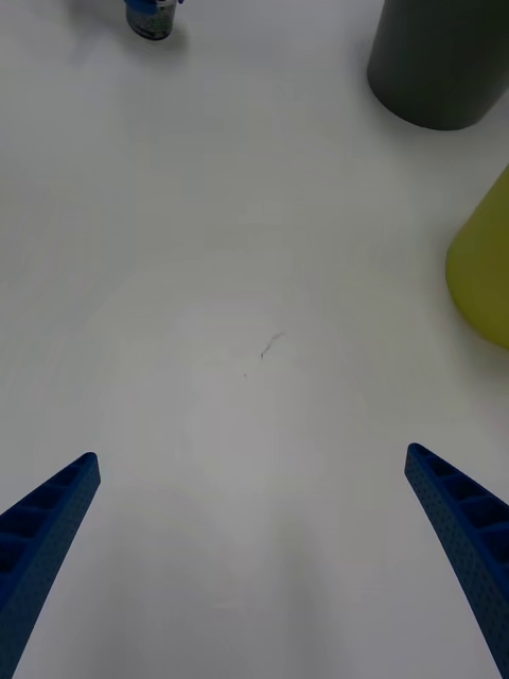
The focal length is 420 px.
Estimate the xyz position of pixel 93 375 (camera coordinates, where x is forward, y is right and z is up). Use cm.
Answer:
(32.6, -12.2, -2.5)

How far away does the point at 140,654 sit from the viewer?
0.259 meters

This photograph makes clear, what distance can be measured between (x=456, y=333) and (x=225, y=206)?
25.5 centimetres

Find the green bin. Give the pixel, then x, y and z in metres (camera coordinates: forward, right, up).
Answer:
(481, 272), at (0.360, 0.202, 0.062)

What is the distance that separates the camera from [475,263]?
0.366 metres

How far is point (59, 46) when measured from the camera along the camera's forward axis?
0.456 meters

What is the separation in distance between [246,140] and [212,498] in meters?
0.363

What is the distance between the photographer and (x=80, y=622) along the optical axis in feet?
0.855

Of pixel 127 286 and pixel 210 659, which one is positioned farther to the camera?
pixel 127 286

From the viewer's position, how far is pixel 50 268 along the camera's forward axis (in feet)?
1.171

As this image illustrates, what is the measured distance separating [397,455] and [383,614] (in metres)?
0.114

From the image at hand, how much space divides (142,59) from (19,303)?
323 mm

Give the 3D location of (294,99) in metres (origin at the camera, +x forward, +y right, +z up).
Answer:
(0.486, 0.052, 0.286)

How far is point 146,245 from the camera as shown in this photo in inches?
14.95

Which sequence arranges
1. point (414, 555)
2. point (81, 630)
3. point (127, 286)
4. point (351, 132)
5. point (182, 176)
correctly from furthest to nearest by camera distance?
point (351, 132), point (182, 176), point (127, 286), point (414, 555), point (81, 630)

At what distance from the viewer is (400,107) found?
0.495 m

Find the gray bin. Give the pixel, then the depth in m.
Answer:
(441, 58), 0.432 m

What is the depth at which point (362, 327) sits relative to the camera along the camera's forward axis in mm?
381

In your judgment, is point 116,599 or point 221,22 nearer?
point 116,599
